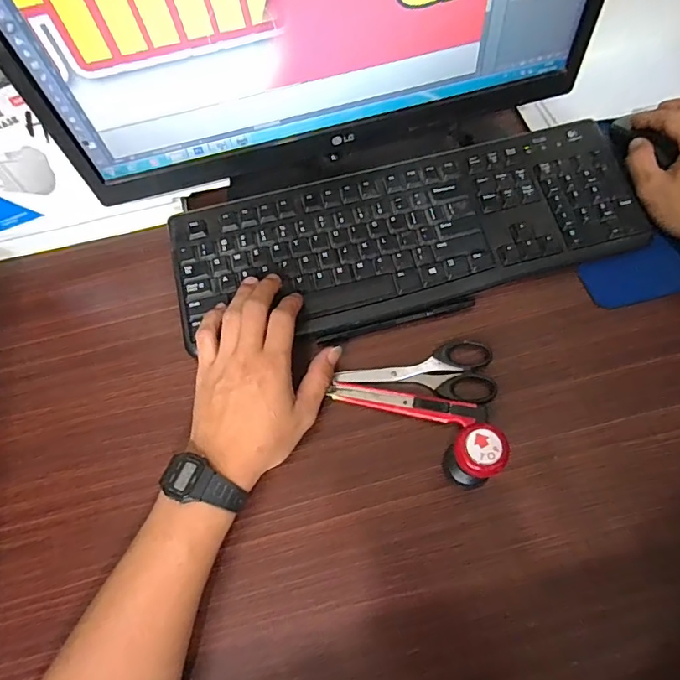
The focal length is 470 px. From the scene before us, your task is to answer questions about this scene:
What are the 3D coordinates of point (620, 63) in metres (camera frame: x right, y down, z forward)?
(0.350, -0.345, 0.581)

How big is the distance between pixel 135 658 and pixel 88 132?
365 millimetres

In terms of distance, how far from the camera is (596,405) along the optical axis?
0.42 metres

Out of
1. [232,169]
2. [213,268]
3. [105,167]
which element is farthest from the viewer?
[232,169]

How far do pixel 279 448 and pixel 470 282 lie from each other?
0.23m

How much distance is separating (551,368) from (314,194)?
28.0 centimetres

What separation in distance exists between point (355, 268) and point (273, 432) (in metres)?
0.17

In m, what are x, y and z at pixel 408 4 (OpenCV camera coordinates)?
(0.049, -0.238, 0.334)

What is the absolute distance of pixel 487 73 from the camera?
0.40m

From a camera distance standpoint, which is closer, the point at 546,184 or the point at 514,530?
the point at 514,530

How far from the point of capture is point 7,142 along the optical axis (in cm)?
38.4

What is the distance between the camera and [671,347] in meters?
0.41

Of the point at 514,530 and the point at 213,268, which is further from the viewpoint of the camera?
the point at 213,268

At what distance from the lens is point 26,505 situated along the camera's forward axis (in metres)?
0.38

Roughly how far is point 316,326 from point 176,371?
0.446 feet

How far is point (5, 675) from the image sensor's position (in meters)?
0.34

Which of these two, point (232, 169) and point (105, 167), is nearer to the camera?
point (105, 167)

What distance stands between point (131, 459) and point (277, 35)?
1.140 ft

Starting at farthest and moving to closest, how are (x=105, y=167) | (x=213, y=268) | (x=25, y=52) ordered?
(x=213, y=268) > (x=105, y=167) > (x=25, y=52)

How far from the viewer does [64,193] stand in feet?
1.45

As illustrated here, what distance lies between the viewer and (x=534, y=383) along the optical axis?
1.401ft

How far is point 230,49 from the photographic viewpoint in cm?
33.3

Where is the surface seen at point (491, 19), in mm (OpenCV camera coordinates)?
(116, -245, 359)
